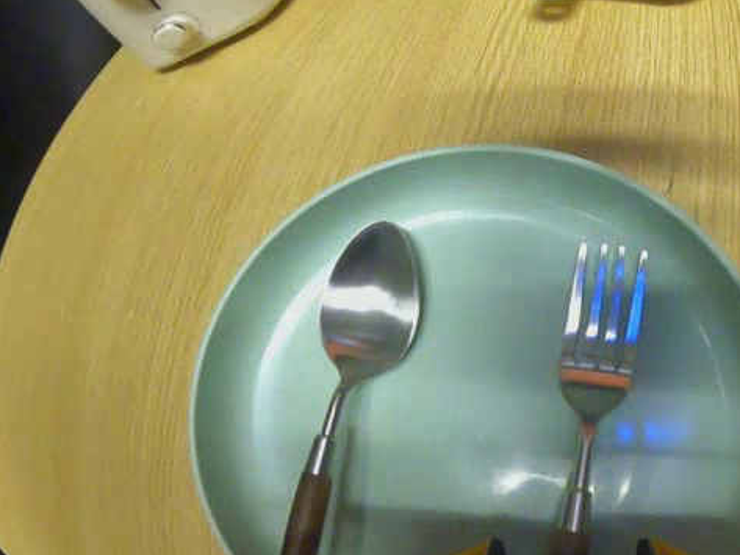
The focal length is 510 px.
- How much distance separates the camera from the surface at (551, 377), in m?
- 0.166 metres.
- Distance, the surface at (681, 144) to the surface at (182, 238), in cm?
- 25.9 centimetres.
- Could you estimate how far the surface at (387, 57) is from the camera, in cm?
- 27.3 centimetres.
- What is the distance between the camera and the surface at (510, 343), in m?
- 0.176 metres.
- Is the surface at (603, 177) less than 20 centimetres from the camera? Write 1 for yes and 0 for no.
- 1
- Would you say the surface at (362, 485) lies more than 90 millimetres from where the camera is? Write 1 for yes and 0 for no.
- 1
